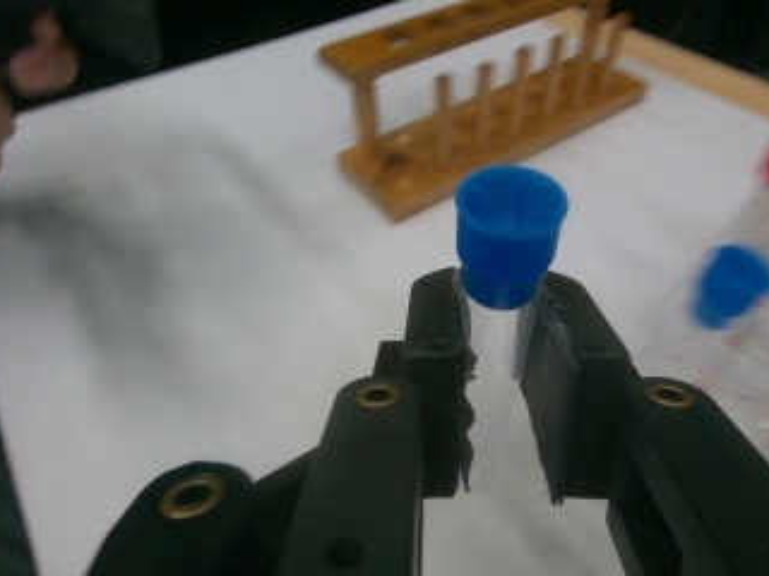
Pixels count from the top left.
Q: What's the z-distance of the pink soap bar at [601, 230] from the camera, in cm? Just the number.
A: Pink soap bar not found
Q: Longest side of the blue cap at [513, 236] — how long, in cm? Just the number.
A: 1.9
